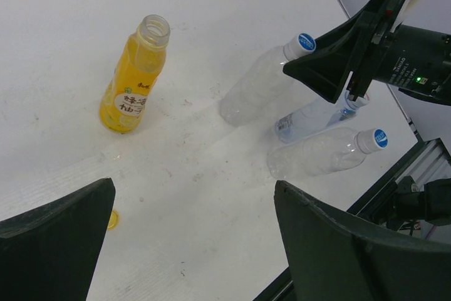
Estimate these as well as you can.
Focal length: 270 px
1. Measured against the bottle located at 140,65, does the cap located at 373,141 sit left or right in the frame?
Right
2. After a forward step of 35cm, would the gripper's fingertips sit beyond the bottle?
Yes
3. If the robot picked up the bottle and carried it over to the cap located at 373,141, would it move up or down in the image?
Down
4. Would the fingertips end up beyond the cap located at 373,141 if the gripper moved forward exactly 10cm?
No
